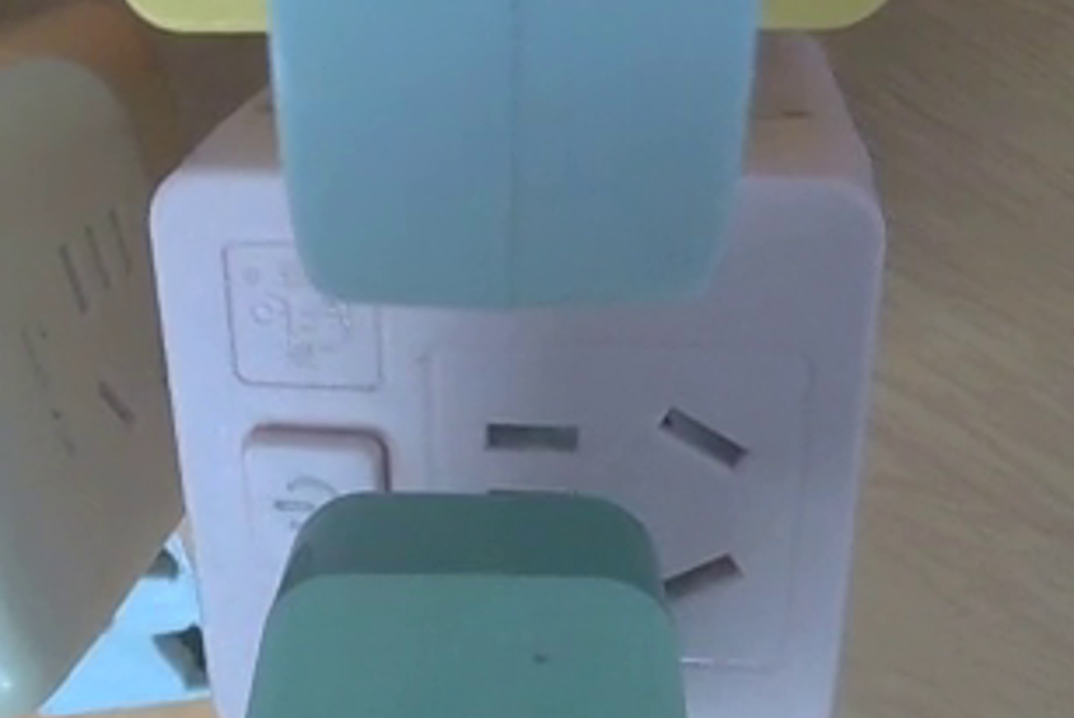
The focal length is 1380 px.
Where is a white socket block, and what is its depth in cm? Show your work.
Pixel: (708, 415)
Edge pixels: (186, 483), (866, 399)
Apparent size = sqrt((866 - 186)^2 + (483 - 399)^2) = 685 px
Physical size: about 5.8 cm
Distance = focal length * physical size / apparent size = 1380 * 5.8 / 685 = 11.7 cm
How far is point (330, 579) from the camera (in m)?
0.089
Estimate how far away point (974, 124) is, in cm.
18.2
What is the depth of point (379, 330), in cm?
11.3
